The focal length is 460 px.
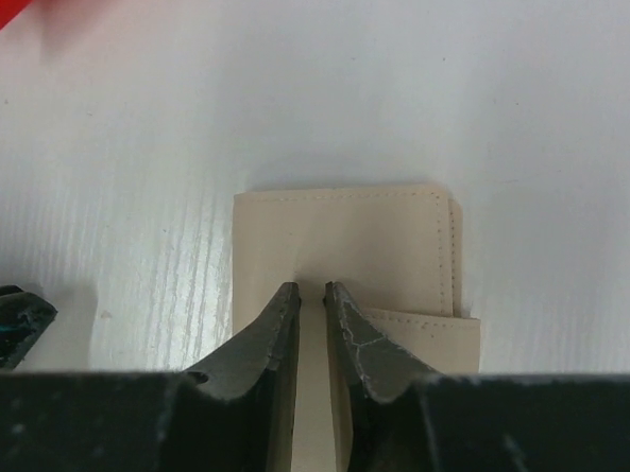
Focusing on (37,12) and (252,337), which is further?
(37,12)

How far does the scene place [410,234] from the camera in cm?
15.1

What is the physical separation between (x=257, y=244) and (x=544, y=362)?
10.7 cm

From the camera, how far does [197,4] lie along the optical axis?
0.561 feet

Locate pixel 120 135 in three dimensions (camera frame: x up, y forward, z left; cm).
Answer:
(3.8, 17.2, 7.3)

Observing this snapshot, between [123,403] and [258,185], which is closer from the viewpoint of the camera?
[123,403]

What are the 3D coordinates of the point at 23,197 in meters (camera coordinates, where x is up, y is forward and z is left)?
(0.015, 0.174, 0.111)

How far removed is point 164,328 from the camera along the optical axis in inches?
6.61

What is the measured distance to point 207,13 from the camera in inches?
6.71

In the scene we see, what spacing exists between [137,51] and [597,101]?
167 millimetres

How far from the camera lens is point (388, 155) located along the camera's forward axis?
16.3 centimetres

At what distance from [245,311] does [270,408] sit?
95 millimetres

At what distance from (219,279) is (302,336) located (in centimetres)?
3.8

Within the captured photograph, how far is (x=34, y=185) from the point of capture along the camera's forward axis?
0.570ft

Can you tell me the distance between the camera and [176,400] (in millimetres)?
36

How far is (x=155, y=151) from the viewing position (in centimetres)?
17.0

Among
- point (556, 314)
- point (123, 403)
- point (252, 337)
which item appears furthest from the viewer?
point (556, 314)
